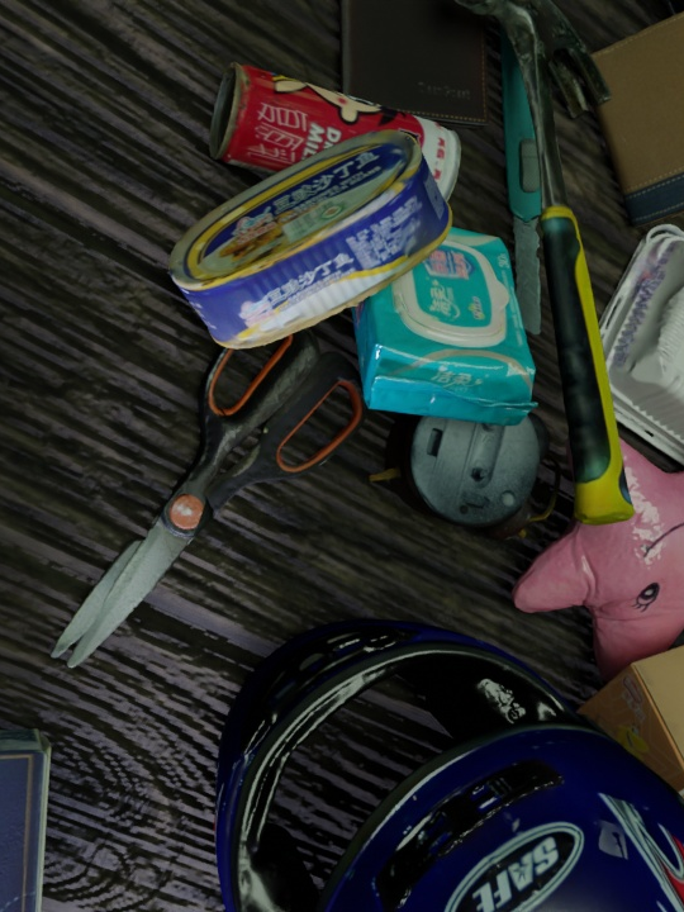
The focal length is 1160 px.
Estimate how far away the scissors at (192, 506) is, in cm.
64.2
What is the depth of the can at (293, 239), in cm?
61.8
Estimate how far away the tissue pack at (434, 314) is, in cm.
64.9
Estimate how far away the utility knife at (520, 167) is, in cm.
72.9
